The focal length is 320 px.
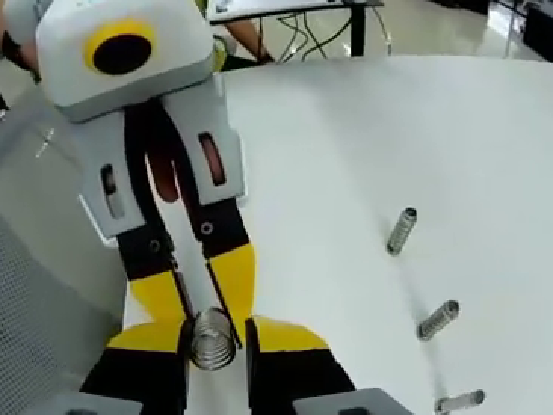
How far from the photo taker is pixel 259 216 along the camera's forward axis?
34.1cm

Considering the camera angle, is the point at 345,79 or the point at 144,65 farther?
the point at 345,79

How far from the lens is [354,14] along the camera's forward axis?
24.43 inches

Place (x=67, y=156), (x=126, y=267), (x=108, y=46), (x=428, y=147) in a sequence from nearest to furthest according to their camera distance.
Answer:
(x=108, y=46)
(x=126, y=267)
(x=67, y=156)
(x=428, y=147)

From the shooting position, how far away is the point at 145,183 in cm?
14.9

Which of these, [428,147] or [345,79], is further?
[345,79]

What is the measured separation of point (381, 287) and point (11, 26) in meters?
0.326

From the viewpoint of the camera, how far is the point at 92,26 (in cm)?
8.1

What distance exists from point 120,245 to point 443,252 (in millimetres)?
304

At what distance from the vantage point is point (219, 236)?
0.139 m

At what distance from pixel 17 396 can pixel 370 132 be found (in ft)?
1.685

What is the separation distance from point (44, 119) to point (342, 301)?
360 millimetres

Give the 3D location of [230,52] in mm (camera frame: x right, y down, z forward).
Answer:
(-164, -615, 1153)

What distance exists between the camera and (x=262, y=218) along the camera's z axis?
34.0 centimetres

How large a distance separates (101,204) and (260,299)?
0.185 meters

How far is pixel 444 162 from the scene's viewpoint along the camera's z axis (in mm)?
388

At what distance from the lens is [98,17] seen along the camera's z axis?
0.080 metres

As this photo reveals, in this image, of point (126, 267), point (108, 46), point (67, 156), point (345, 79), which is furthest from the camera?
point (345, 79)

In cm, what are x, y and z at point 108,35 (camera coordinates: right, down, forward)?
(-5.5, -5.9, 8.6)

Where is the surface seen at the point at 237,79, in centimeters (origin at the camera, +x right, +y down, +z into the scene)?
(-6.4, -23.0, 53.9)

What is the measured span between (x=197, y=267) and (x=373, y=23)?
3225 millimetres

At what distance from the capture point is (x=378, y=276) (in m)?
0.292

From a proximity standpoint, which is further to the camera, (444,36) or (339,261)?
(444,36)
